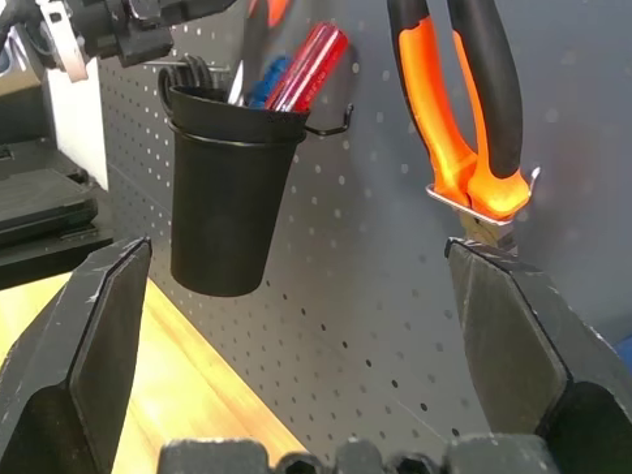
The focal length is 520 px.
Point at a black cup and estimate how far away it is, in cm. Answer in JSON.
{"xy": [233, 151], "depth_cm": 28.1}
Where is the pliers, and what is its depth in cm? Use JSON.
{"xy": [482, 181], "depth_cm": 22.0}
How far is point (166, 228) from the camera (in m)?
0.613
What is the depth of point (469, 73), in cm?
19.1
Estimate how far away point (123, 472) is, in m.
0.426
